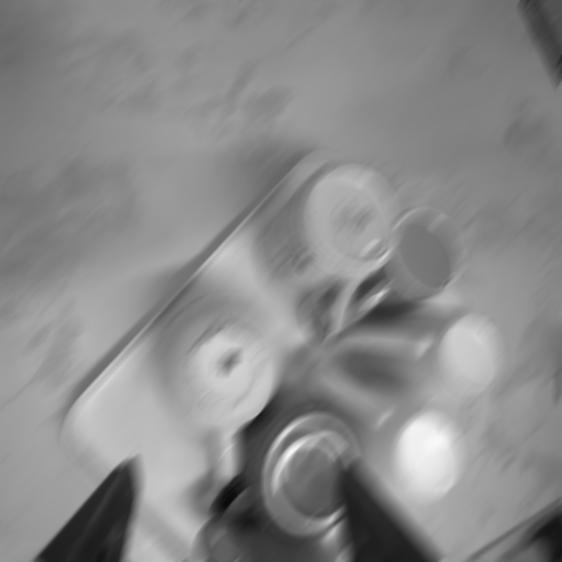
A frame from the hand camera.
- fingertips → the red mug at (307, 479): 6.6 inches
